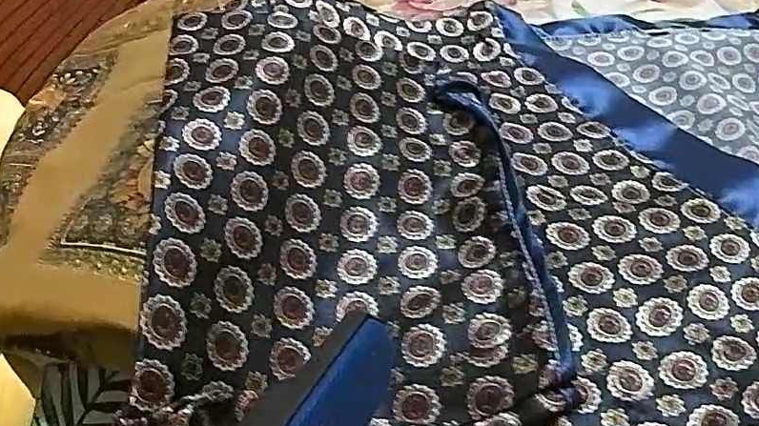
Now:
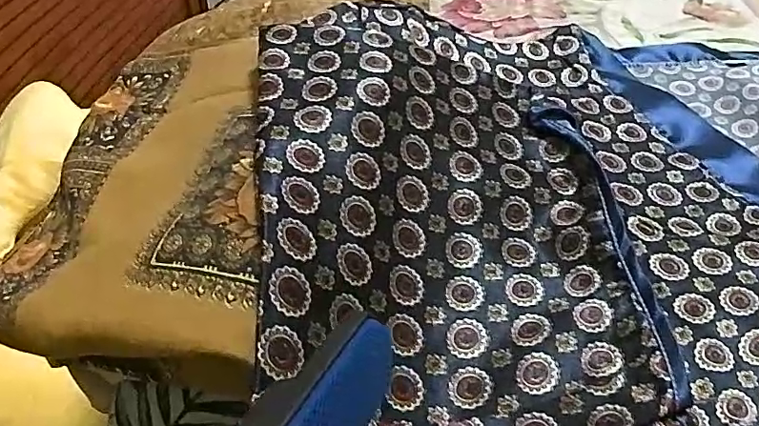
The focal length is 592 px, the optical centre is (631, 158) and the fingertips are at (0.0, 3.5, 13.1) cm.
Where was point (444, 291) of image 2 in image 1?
[337, 264]
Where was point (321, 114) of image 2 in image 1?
[220, 94]
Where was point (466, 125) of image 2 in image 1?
[368, 100]
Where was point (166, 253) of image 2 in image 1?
[74, 234]
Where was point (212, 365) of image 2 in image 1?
[110, 339]
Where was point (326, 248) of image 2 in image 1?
[215, 221]
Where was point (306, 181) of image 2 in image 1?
[199, 158]
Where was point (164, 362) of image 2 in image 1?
[73, 340]
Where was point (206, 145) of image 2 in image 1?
[120, 131]
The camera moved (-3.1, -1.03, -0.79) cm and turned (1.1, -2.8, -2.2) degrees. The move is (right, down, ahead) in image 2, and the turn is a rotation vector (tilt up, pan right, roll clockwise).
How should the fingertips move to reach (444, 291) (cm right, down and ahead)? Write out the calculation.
Same point in image 1: (337, 264)
Lens distortion: too large to triangulate
Depth: about 20.8 cm
Right of the camera: about -6.9 cm
Down from the camera: about 4.9 cm
Offset = (right, down, depth) - fingertips = (-6.9, 4.9, 20.8) - (0.0, 3.5, 13.1) = (-6.9, 1.4, 7.7) cm
If I closed now, would that point be between the fingertips? no
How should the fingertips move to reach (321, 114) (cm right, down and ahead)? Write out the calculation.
Same point in image 1: (220, 94)
Lens distortion: too large to triangulate
Depth: about 20.7 cm
Right of the camera: about -12.1 cm
Down from the camera: about -1.7 cm
Offset = (right, down, depth) - fingertips = (-12.1, -1.7, 20.7) - (0.0, 3.5, 13.1) = (-12.1, -5.2, 7.6) cm
If I closed now, would that point be between the fingertips? no
